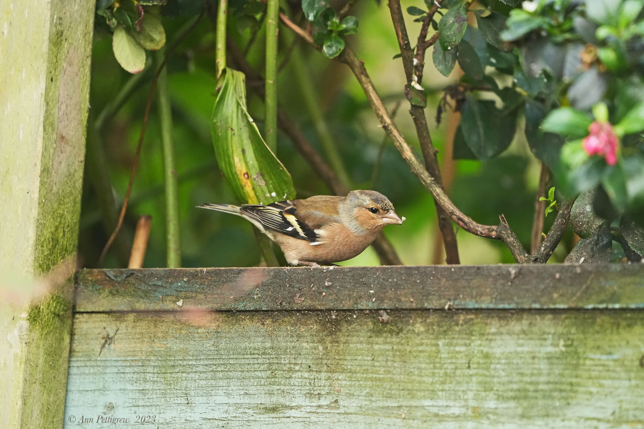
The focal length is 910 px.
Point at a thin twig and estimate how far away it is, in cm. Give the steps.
Pixel: (141, 136)
Endpoints: (99, 265), (201, 10)
Span in the image = √((201 - 99)² + (265 - 10)²) = 275 px
True span ≈ 19.2 cm
Depth = focal length × true span / span in the image = 910 × 19.2 / 275 = 63.5 cm
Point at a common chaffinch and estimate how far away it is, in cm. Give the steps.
Pixel: (320, 223)
Endpoints: (198, 206), (403, 219)
Span in the image = √((403 - 198)² + (219 - 206)²) = 205 px
True span ≈ 16.5 cm
Depth = focal length × true span / span in the image = 910 × 16.5 / 205 = 73.2 cm
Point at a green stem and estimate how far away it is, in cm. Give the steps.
Pixel: (168, 167)
Endpoints: (160, 49), (176, 267)
Span in the image = √((176 - 160)² + (267 - 49)²) = 219 px
True span ≈ 15.5 cm
Depth = focal length × true span / span in the image = 910 × 15.5 / 219 = 64.4 cm
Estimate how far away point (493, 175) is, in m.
0.822
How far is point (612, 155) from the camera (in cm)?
42.5
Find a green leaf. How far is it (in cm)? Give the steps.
Pixel: (245, 148)
Endpoints: (225, 71), (266, 203)
Span in the image = √((266 - 225)² + (203 - 71)²) = 138 px
True span ≈ 9.2 cm
Depth = focal length × true span / span in the image = 910 × 9.2 / 138 = 60.7 cm
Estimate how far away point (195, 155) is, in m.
0.920
